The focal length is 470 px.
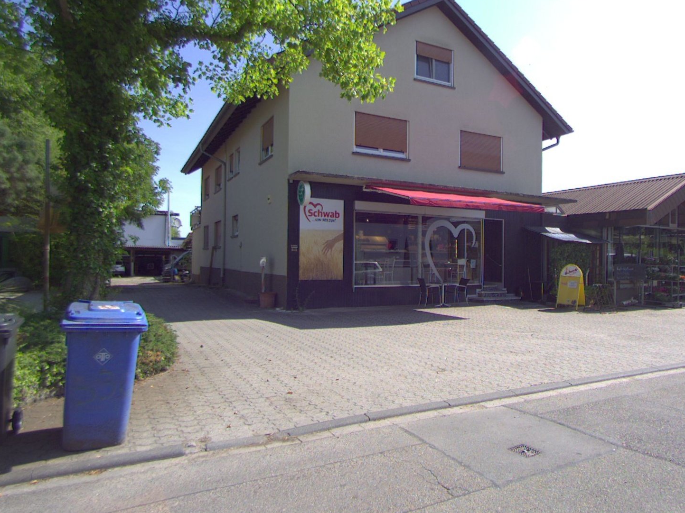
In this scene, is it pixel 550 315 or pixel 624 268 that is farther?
pixel 624 268

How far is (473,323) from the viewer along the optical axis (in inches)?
428

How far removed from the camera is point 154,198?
35.0 m

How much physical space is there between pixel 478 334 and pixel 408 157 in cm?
711

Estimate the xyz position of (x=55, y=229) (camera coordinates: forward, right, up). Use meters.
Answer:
(7.44, -4.39, 0.40)

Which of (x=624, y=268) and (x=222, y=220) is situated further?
(x=222, y=220)

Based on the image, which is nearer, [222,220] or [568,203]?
[568,203]

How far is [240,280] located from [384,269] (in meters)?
5.84

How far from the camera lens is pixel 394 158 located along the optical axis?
1463cm

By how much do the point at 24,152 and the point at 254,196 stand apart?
788 centimetres

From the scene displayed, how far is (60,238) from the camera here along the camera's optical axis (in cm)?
670

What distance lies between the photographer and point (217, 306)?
1367cm

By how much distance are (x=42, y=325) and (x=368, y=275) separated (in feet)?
39.1

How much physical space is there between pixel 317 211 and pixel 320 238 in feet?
2.47

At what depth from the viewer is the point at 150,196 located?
34727 mm

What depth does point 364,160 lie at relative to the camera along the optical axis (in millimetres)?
14199

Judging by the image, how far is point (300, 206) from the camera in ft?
43.7

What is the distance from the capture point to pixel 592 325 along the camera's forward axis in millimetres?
10696

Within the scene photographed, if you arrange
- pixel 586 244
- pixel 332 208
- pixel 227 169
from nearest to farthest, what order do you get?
1. pixel 332 208
2. pixel 586 244
3. pixel 227 169

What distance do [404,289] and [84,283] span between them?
9792 mm

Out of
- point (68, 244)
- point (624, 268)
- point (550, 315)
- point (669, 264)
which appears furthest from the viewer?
point (669, 264)

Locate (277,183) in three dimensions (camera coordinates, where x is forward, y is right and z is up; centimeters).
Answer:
(1378, -189, 205)

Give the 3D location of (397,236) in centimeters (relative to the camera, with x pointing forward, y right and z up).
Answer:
(2085, 247, 86)
